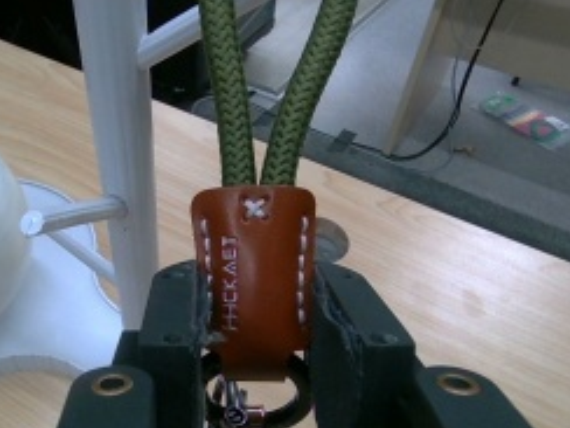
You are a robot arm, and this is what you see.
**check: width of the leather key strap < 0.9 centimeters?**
no

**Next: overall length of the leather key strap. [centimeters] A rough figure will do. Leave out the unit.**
4

